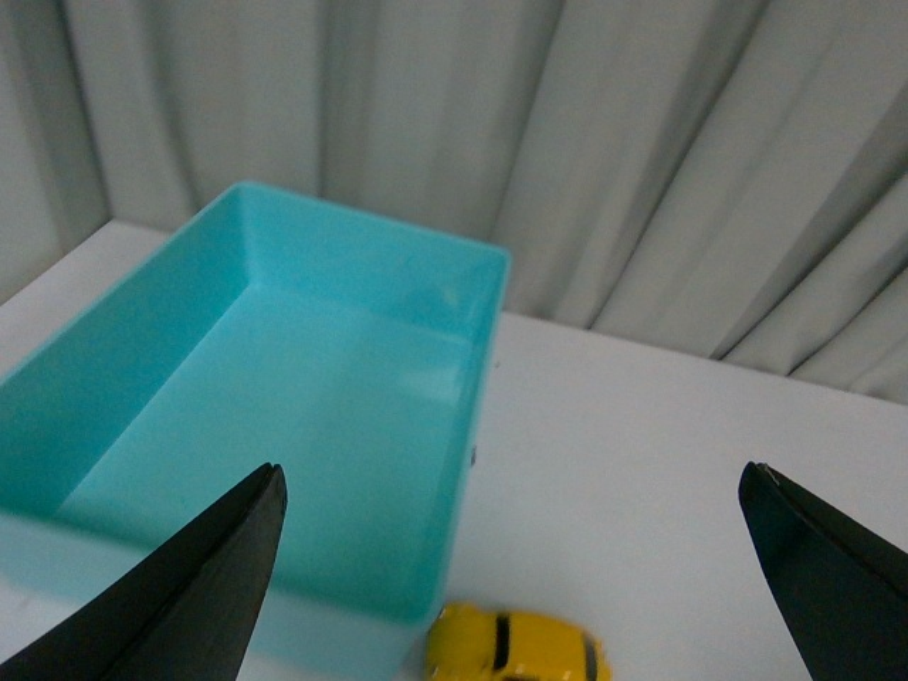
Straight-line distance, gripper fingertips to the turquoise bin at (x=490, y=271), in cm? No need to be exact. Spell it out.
Thirty-eight centimetres.
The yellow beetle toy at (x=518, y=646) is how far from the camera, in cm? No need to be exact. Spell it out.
Twenty-nine centimetres.
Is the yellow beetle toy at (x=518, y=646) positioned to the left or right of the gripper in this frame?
Right.
